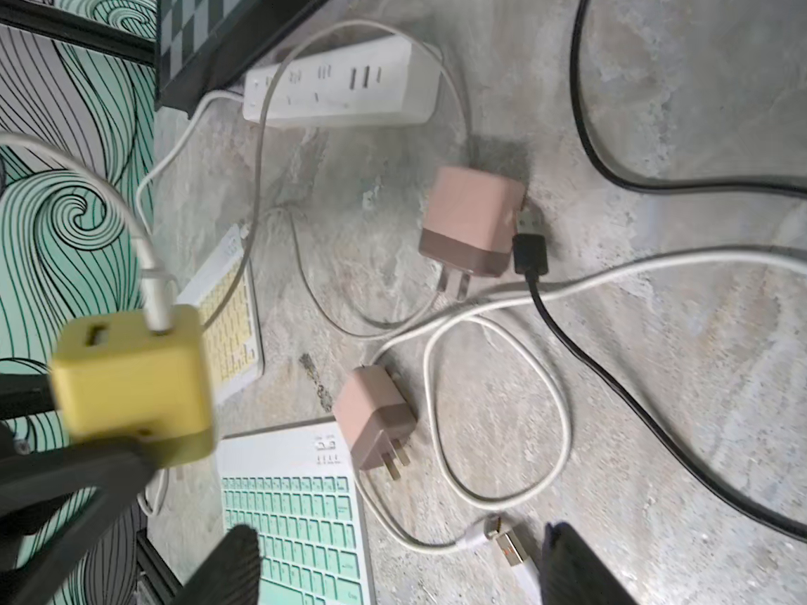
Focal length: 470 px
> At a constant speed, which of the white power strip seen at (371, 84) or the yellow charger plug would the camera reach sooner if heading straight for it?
The yellow charger plug
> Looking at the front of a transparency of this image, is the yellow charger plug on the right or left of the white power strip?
Left
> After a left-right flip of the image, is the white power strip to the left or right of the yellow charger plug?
Left
